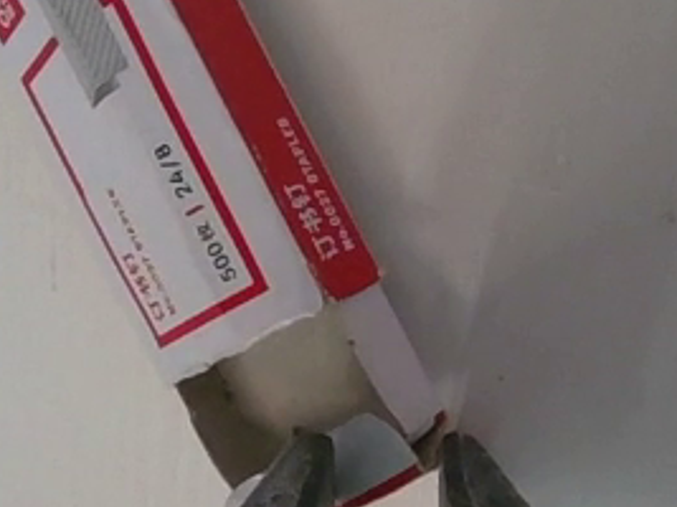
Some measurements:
- What distance is pixel (x=576, y=404) from the camera at?
[1] 7.9 centimetres [2] 13.7 centimetres
- 2
- Distance of pixel (x=79, y=158) from the lens?
[1] 23.8 centimetres [2] 14.8 centimetres
- 2
- From this vantage point, how far off is pixel (x=505, y=449)?
[1] 14.5 centimetres [2] 6.7 centimetres
- 1
- Is the gap between the camera and pixel (x=343, y=133) smaller than 7 centimetres?
[1] Yes [2] No
- 2
- Estimate how far pixel (x=576, y=404) lies from pixel (x=343, y=133) in the physical scene.
[1] 4.7 centimetres [2] 7.0 centimetres
- 1
- I need the actual distance from pixel (x=138, y=315) to pixel (x=642, y=396), not the on-screen one.
[1] 3.2 centimetres [2] 0.7 centimetres [3] 6.8 centimetres [4] 1.5 centimetres
- 3
